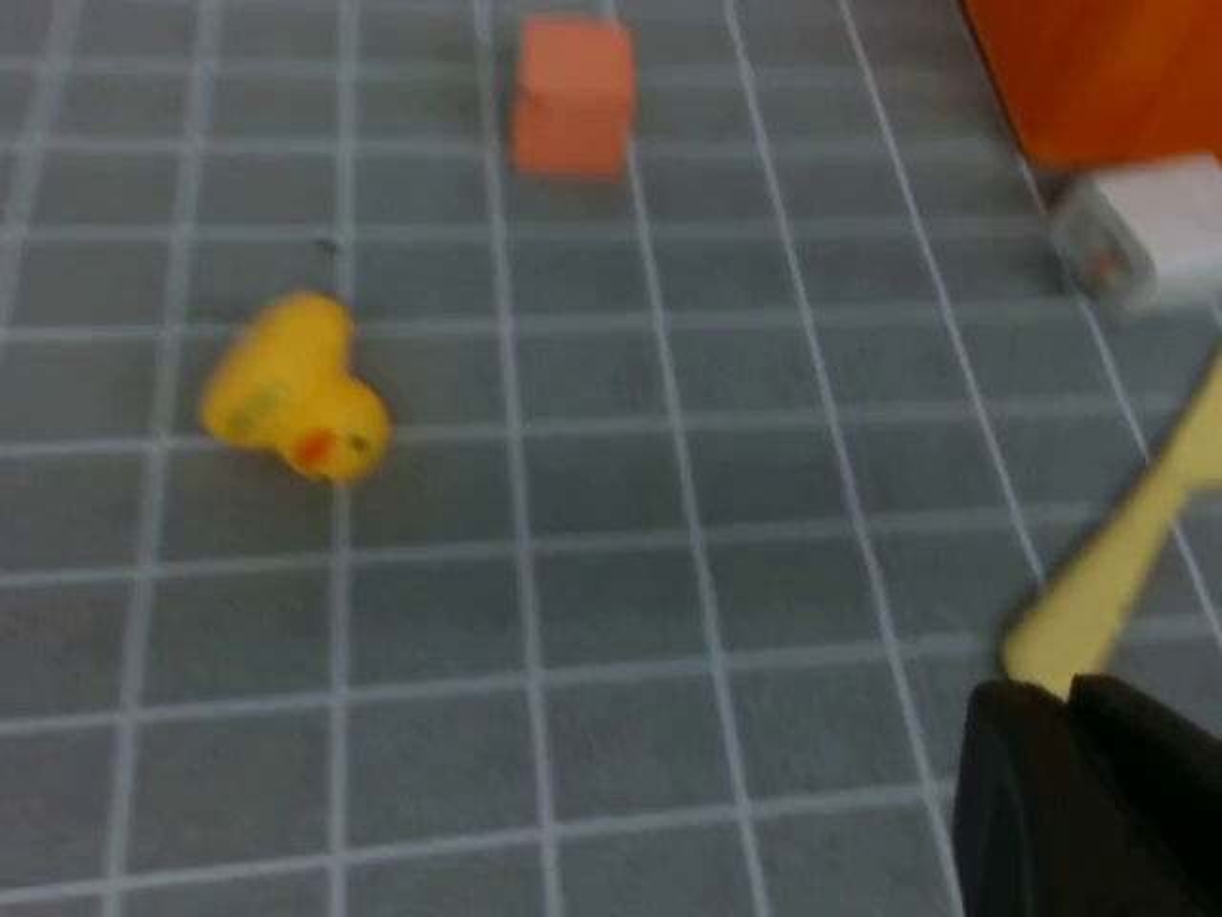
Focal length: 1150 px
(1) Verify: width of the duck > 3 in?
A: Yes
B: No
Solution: B
